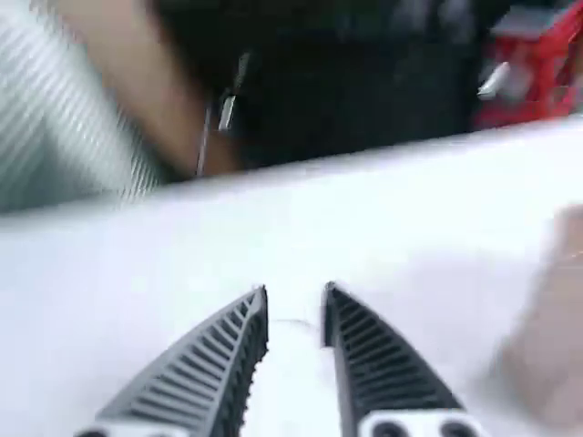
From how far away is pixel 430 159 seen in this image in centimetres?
39.6

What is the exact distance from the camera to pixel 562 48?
0.920m

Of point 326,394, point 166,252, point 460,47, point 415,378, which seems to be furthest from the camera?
point 460,47

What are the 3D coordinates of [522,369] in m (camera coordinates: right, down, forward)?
(0.155, 0.101, 0.269)

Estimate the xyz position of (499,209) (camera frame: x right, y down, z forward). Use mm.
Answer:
(184, -4, 352)

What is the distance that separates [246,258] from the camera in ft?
1.215

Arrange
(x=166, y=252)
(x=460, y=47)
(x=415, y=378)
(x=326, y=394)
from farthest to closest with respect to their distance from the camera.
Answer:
1. (x=460, y=47)
2. (x=166, y=252)
3. (x=326, y=394)
4. (x=415, y=378)

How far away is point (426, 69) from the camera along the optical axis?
22.86 inches

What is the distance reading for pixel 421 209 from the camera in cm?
36.8

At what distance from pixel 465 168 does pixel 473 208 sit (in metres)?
0.043

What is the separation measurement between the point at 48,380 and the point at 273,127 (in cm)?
45.3

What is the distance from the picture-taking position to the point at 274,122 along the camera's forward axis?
64.6 centimetres

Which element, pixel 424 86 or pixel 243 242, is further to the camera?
pixel 424 86

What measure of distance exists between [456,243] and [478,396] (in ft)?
0.392

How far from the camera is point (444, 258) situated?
339 millimetres

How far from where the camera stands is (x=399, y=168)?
1.302 feet

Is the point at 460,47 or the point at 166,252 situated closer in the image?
the point at 166,252

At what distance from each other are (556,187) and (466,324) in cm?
15.5

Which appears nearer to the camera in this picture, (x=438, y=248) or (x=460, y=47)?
(x=438, y=248)

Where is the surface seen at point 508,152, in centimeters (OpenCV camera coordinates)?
(20.9, -5.7, 38.5)

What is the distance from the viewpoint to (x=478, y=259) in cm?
33.2

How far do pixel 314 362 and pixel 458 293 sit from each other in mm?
122

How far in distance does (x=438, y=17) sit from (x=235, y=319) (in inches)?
20.80
